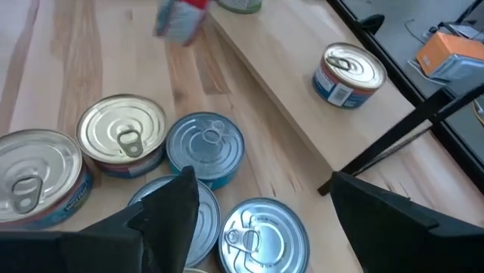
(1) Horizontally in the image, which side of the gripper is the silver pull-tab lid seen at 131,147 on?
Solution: Left.
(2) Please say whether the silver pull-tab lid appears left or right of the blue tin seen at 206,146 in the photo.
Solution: Left.
